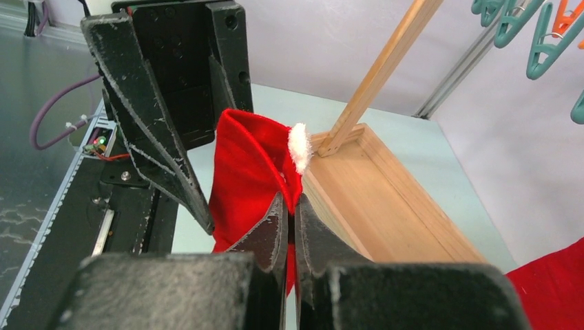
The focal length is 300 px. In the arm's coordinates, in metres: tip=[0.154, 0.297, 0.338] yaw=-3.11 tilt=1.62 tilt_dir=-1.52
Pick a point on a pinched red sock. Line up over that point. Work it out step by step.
Pinched red sock: at (258, 171)
Where the gripper would land: (291, 198)
Offset right in the picture ≈ -0.019 m
Offset up in the picture ≈ 0.010 m
Picture right, in the arm's axes = (cos(yaw), sin(yaw)) = (cos(-3.11), sin(-3.11)) = (-1.000, -0.032)
Picture up, in the arm's axes = (-sin(yaw), cos(yaw)) = (0.032, -1.000)
Move = offset right × picture right + offset up × picture up = -0.019 × (-1.000, -0.032) + 0.010 × (0.032, -1.000) = (0.019, -0.009) m
Goal = tip + move = (0.154, 0.297) + (0.019, -0.009) = (0.173, 0.288) m
Distance to move = √(0.019² + (-0.009)²) = 0.021 m
Already lined up (within 0.02 m)? 0.021 ≥ 0.02, so no
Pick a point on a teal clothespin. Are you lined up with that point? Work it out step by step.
Teal clothespin: at (487, 14)
Where the gripper would land: (291, 198)
Offset right in the picture ≈ 0.213 m
Offset up in the picture ≈ 0.263 m
Picture right, in the arm's axes = (cos(yaw), sin(yaw)) = (cos(-3.11), sin(-3.11)) = (-1.000, -0.032)
Picture up, in the arm's axes = (-sin(yaw), cos(yaw)) = (0.032, -1.000)
Move = offset right × picture right + offset up × picture up = 0.213 × (-1.000, -0.032) + 0.263 × (0.032, -1.000) = (-0.205, -0.270) m
Goal = tip + move = (0.154, 0.297) + (-0.205, -0.270) = (-0.051, 0.027) m
Distance to move = √((-0.205)² + (-0.270)²) = 0.339 m
Lined up (within 0.02 m)? 0.339 ≥ 0.02, so no
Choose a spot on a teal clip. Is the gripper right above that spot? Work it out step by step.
Teal clip: at (512, 23)
Where the gripper would land: (291, 198)
Offset right in the picture ≈ 0.196 m
Offset up in the picture ≈ 0.200 m
Picture right, in the arm's axes = (cos(yaw), sin(yaw)) = (cos(-3.11), sin(-3.11)) = (-1.000, -0.032)
Picture up, in the arm's axes = (-sin(yaw), cos(yaw)) = (0.032, -1.000)
Move = offset right × picture right + offset up × picture up = 0.196 × (-1.000, -0.032) + 0.200 × (0.032, -1.000) = (-0.190, -0.206) m
Goal = tip + move = (0.154, 0.297) + (-0.190, -0.206) = (-0.036, 0.091) m
Distance to move = √((-0.190)² + (-0.206)²) = 0.280 m
Lined up (within 0.02 m)? 0.280 ≥ 0.02, so no
